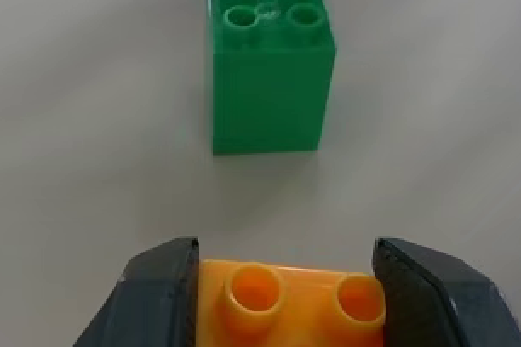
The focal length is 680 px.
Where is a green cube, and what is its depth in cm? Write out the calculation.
Location: (271, 43)
Edge pixels: (211, 63), (334, 58)
Size in the image = √((334 − 211)² + (63 − 58)²) = 123 px
Real size ≈ 3.0 cm
Distance = focal length × real size ÷ size in the image = 680 × 3.0 ÷ 123 = 16.6 cm
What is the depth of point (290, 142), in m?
0.187
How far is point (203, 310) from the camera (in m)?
0.093
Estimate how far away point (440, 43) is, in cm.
21.8
